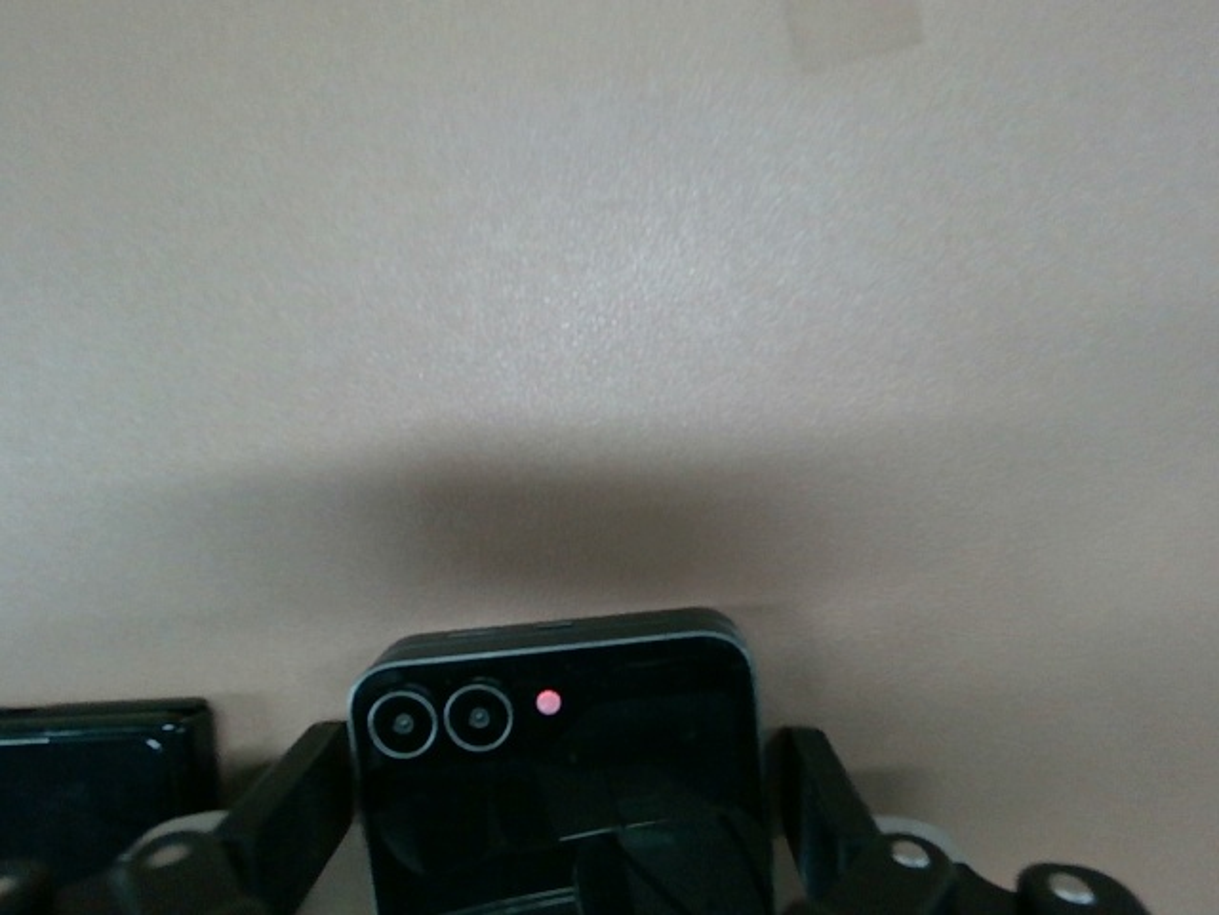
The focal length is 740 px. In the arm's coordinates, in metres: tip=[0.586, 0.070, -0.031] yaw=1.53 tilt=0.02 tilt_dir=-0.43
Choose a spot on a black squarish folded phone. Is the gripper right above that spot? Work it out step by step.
Black squarish folded phone: pixel (555, 715)
Going straight down, the gripper lands at: (569, 745)
Offset right in the image ≈ 0.001 m
Offset up in the image ≈ 0.024 m
Image right, in the arm's axes = (cos(yaw), sin(yaw)) = (cos(1.53), sin(1.53)) = (0.041, 0.999)
Image up, in the arm's axes = (-sin(yaw), cos(yaw)) = (-0.999, 0.041)
Move = offset right * image right + offset up * image up = 0.001 * (0.041, 0.999) + 0.024 * (-0.999, 0.041) = (-0.024, 0.002) m
New position = tip + move = (0.586, 0.070) + (-0.024, 0.002) = (0.562, 0.072) m
Distance to move = sqrt((-0.024)^2 + 0.002^2) = 0.024 m
Lined up (within 0.02 m)? 0.024 >= 0.02, so no
